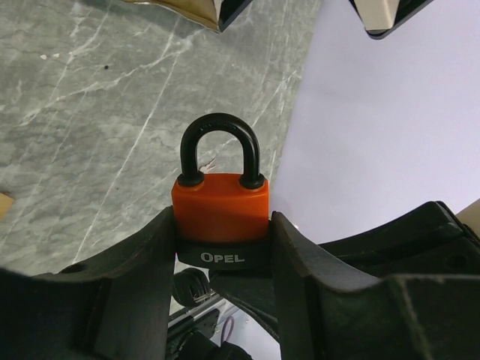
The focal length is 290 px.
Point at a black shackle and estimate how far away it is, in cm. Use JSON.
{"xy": [219, 121], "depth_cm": 10.9}
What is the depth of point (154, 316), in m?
0.093
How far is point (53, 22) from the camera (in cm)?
24.6
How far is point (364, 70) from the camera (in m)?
0.642
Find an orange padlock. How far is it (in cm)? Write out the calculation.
Pixel: (220, 209)
Opposite edges: (172, 192), (268, 190)
Span in the image = sqrt((268 - 172)^2 + (192 - 190)^2) = 96 px
Actual span ≈ 4.0 cm
Depth = focal length * actual span / span in the image = 290 * 4.0 / 96 = 12.1 cm
